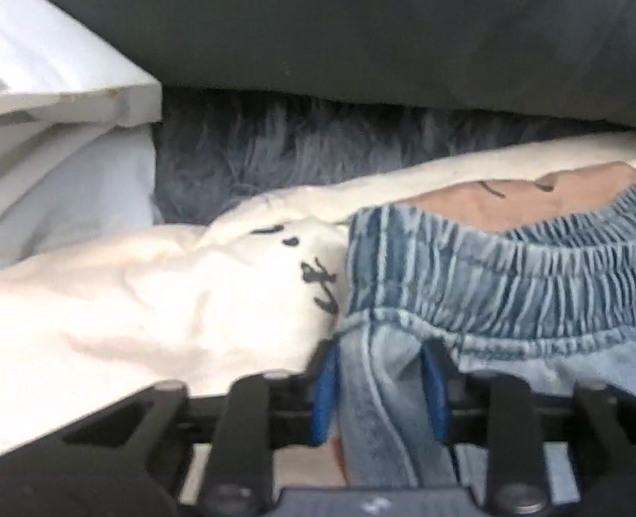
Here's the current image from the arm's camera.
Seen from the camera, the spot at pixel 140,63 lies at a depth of 6.2 in.
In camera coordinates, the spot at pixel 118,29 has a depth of 5.6 in.
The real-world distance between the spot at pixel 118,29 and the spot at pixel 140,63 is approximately 0.7 in.
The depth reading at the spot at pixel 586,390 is 3.4 in.
